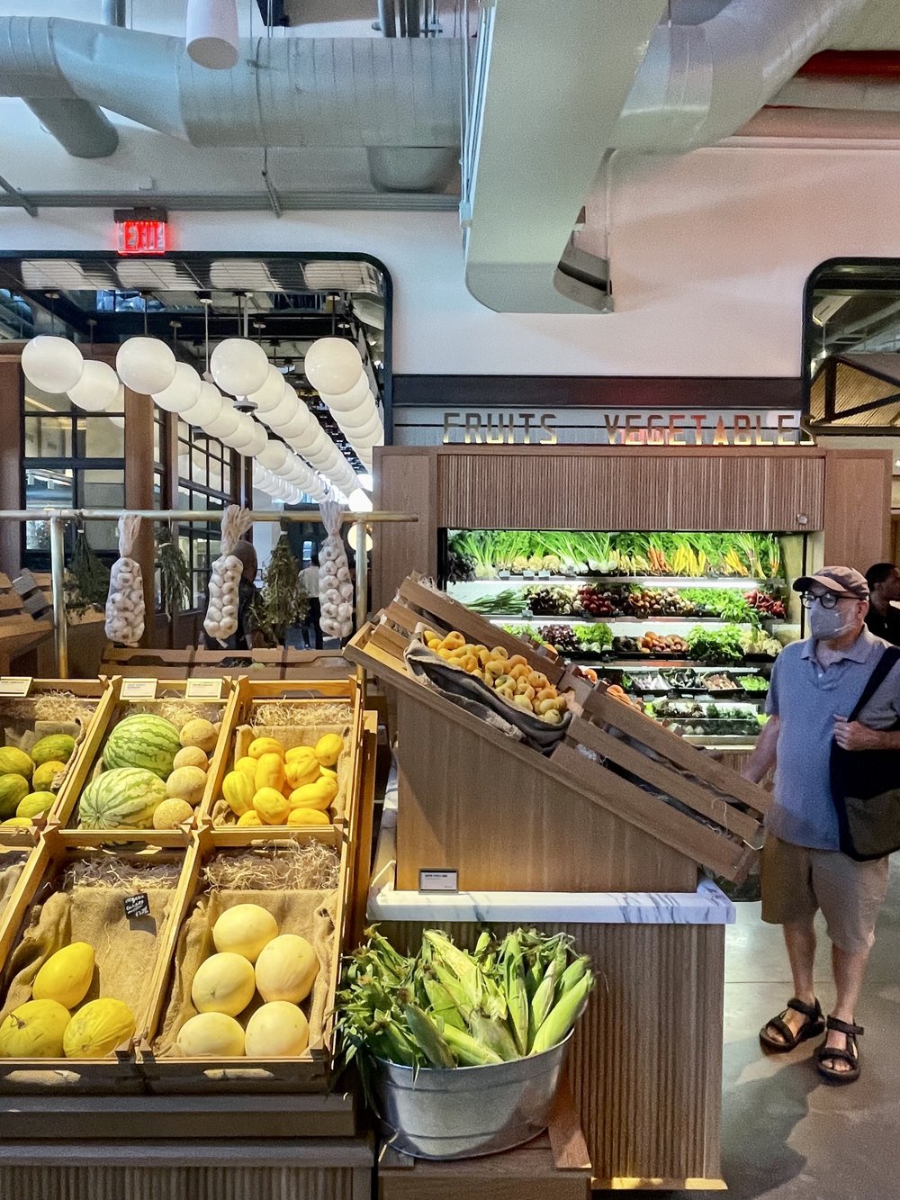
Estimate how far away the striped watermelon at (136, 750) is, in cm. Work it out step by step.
Edge pixels: (103, 747), (181, 747)
Physical size ≈ 24.2 cm
Size in the image = 181 − 103 = 78 px
Focal length ≈ 840 px
Depth = focal length × physical size ÷ size in the image = 840 × 24.2 ÷ 78 = 260.6 cm
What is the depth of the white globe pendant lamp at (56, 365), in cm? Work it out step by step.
Edge pixels: (21, 363), (83, 363)
Physical size ≈ 29.4 cm
Size in the image = 83 − 21 = 62 px
Depth = focal length × physical size ÷ size in the image = 840 × 29.4 ÷ 62 = 398.3 cm
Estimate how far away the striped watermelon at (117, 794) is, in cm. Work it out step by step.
Edge pixels: (80, 798), (166, 798)
Physical size ≈ 24.9 cm
Size in the image = 166 − 80 = 86 px
Depth = focal length × physical size ÷ size in the image = 840 × 24.9 ÷ 86 = 243.2 cm
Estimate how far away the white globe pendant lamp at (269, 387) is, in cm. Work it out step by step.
Edge pixels: (281, 373), (255, 412)
Physical size ≈ 28.3 cm
Size in the image = √((281 − 255)² + (412 − 373)²) = 47 px
Depth = focal length × physical size ÷ size in the image = 840 × 28.3 ÷ 47 = 505.8 cm
